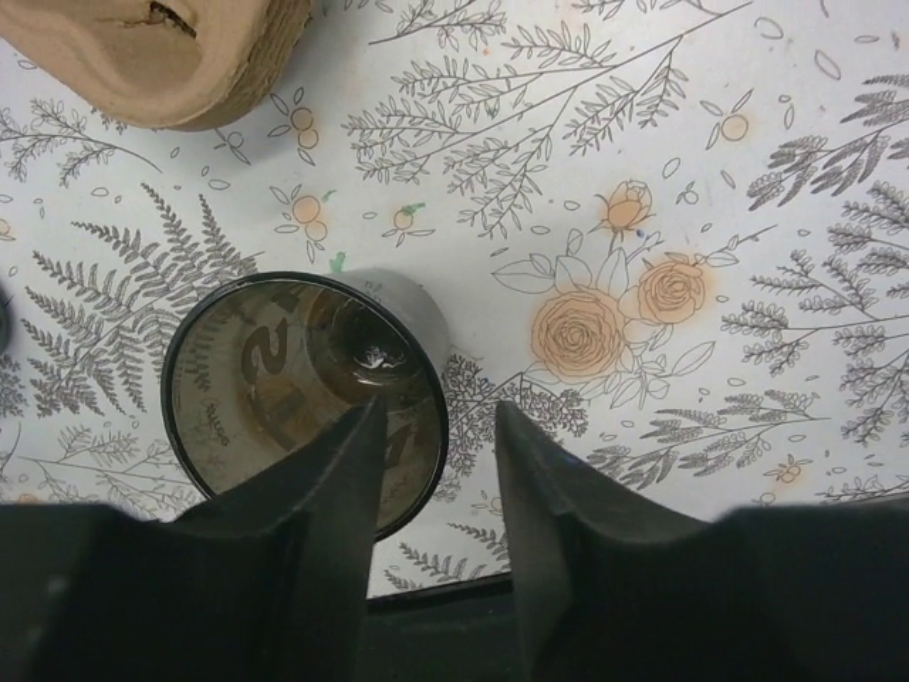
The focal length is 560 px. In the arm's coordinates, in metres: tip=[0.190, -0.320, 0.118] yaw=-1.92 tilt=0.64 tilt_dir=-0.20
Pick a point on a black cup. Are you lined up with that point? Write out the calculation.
Black cup: at (270, 384)
Spot straight below the gripper: (442, 402)
Gap right in the picture ~ -0.072 m
Gap up in the picture ~ -0.012 m (as if seen from straight overhead; perspective puts the point's pixel above the landing spot)
Picture right, in the arm's axes = (cos(yaw), sin(yaw)) = (cos(-1.92), sin(-1.92)) = (-0.342, -0.940)
Picture up, in the arm's axes = (-sin(yaw), cos(yaw)) = (0.940, -0.342)
Move = gap right * picture right + gap up * picture up = -0.072 * (-0.342, -0.940) + (-0.012) * (0.940, -0.342) = (0.013, 0.072) m
Goal = tip + move = (0.190, -0.320) + (0.013, 0.072) = (0.203, -0.248) m
Distance to move = sqrt(0.013**2 + 0.072**2) = 0.073 m
Lined up (within 0.02 m)? 0.073 >= 0.02, so no
